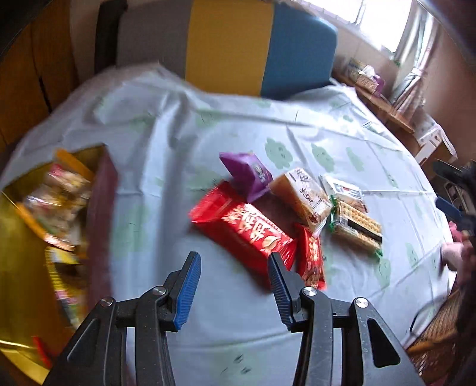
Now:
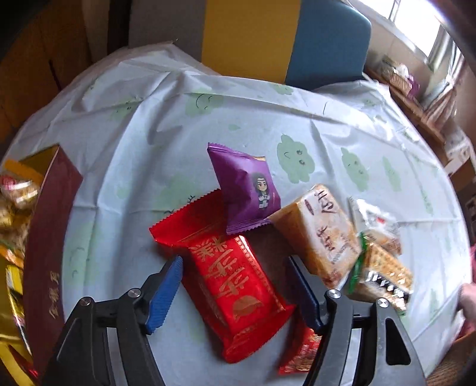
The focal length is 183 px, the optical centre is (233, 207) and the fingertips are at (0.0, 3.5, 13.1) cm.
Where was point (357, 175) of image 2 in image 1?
[325, 162]
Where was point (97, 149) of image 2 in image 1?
[127, 153]
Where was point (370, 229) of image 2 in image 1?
[337, 193]
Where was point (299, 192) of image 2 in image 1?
[284, 173]
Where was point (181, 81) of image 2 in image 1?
[185, 101]
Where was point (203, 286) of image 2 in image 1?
[238, 238]
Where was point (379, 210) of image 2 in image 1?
[344, 183]
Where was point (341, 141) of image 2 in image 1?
[311, 139]
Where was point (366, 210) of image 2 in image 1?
[333, 183]
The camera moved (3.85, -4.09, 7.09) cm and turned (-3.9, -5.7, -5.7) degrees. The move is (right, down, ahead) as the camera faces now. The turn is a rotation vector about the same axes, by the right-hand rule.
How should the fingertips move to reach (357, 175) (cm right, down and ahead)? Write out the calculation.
Match in image 1: (325, 162)
Lens distortion: too large to triangulate
Estimated depth ≈ 19.2 cm
Right of the camera ≈ 15.8 cm
Down from the camera ≈ -4.1 cm
Offset = (right, down, depth) - fingertips = (15.8, -4.1, 19.2) - (0.0, 3.5, 13.1) = (15.8, -7.6, 6.1) cm
Would the fingertips close on that exact spot? no
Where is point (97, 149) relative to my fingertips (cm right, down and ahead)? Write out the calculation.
Match in image 1: (127, 153)
Lens distortion: too large to triangulate
Estimated depth ≈ 16.6 cm
Right of the camera ≈ -16.3 cm
Down from the camera ≈ -6.9 cm
Offset = (right, down, depth) - fingertips = (-16.3, -6.9, 16.6) - (0.0, 3.5, 13.1) = (-16.3, -10.4, 3.5) cm
Would the fingertips close on that exact spot? no
